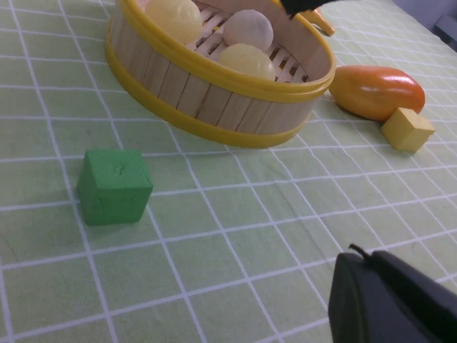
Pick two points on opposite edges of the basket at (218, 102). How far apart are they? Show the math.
Physical span ~ 20.1 cm
Edges: (113, 73), (334, 73)
Span in the image = 334 - 113 = 221 px
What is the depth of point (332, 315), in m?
0.116
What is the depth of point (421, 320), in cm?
8.6
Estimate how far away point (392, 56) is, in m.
0.712
